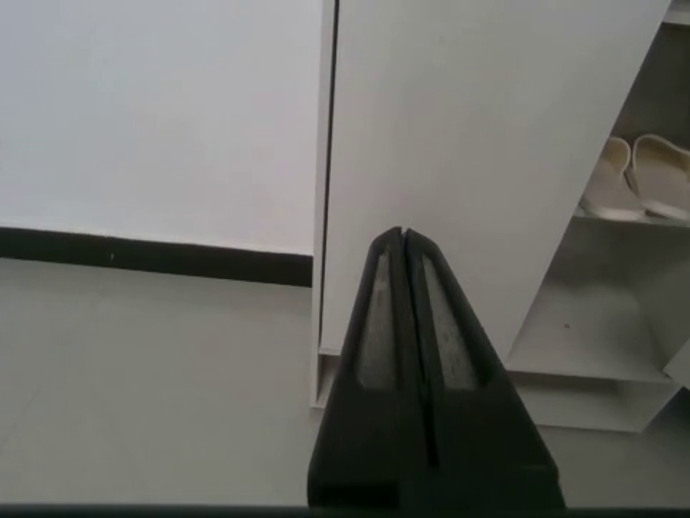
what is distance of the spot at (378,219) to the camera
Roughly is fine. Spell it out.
Four hundred forty-two millimetres
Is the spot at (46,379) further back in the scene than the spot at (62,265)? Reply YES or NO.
NO
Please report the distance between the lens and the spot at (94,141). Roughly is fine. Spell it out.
Seven hundred nine millimetres
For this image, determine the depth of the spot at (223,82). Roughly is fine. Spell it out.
Six hundred forty-one millimetres
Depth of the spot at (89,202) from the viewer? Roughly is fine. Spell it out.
Seven hundred seventy-five millimetres
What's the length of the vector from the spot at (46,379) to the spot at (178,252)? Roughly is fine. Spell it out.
Two hundred sixty-seven millimetres
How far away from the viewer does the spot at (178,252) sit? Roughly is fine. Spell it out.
Eight hundred sixteen millimetres
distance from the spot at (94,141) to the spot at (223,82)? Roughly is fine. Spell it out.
Two hundred twenty-seven millimetres
